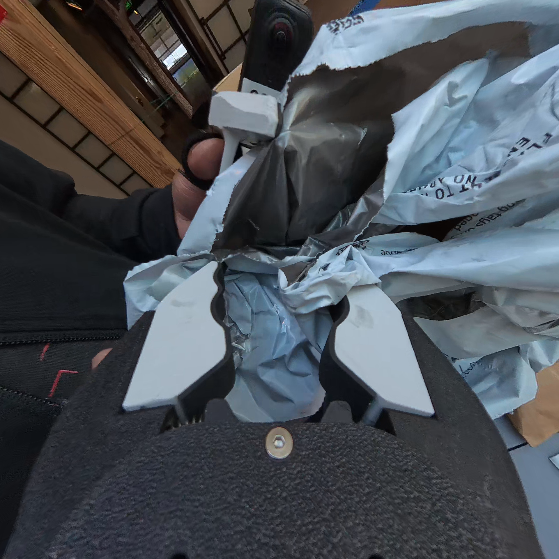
If you stretched a string from the spot at pixel (409, 223) straight to the spot at pixel (140, 4), how long would it be? About 6155 mm, straight-line.
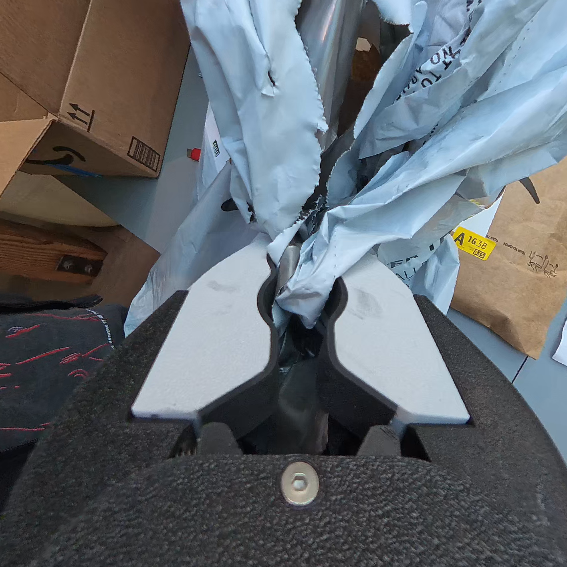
If you stretched a string from the spot at pixel (495, 195) straight to the spot at pixel (9, 188), how long would it be? About 1462 mm, straight-line.
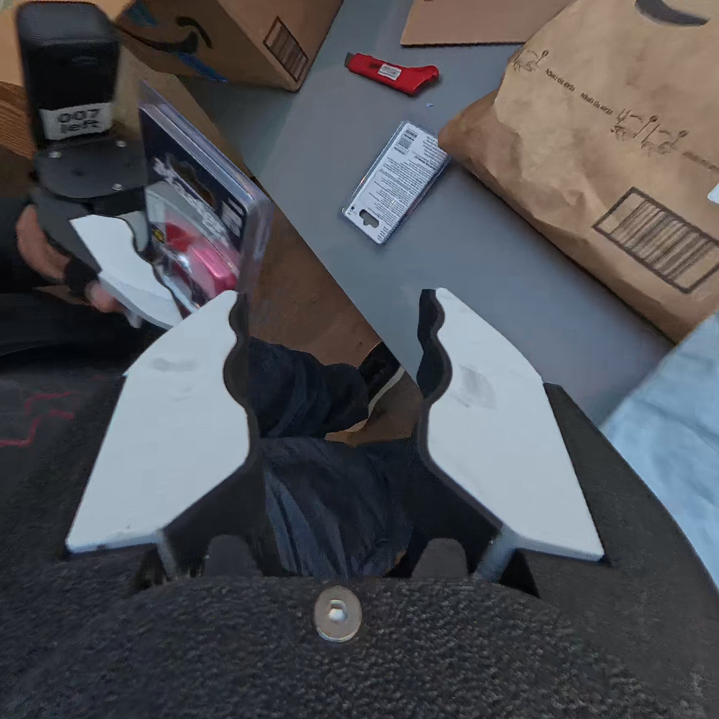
If you stretched a string from the spot at pixel (655, 107) straight to the spot at pixel (464, 262), how long would it be? About 186 mm, straight-line.
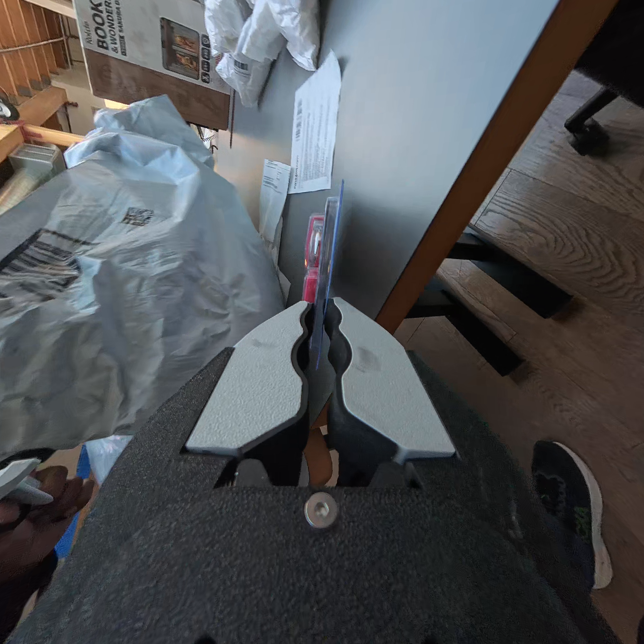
If you stretched a string from the spot at pixel (91, 225) straight to the spot at pixel (461, 156), how long would it be? About 274 mm, straight-line.
